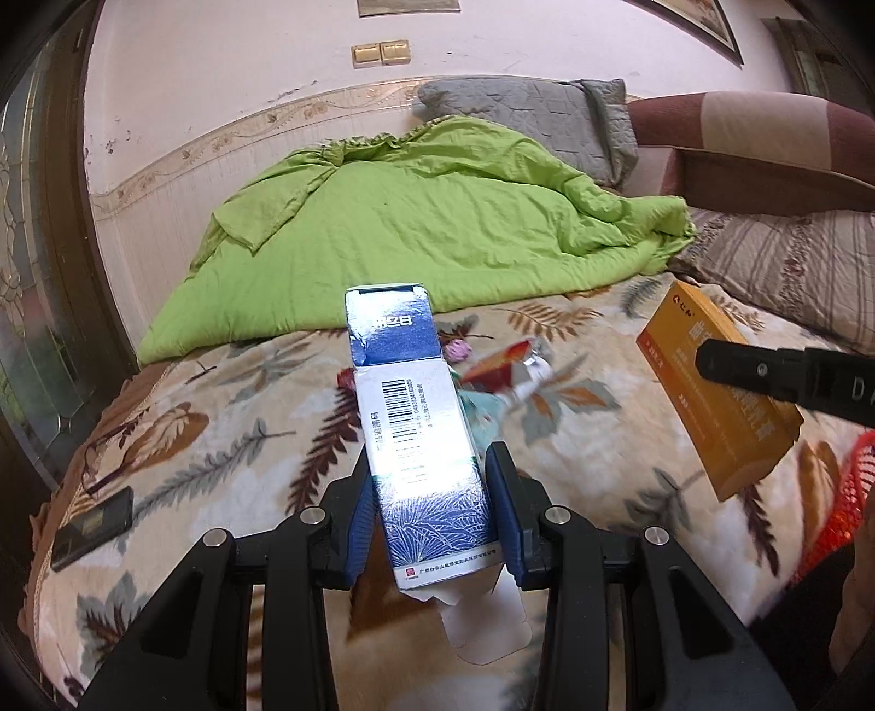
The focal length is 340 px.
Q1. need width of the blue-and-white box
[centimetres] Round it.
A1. 3 centimetres

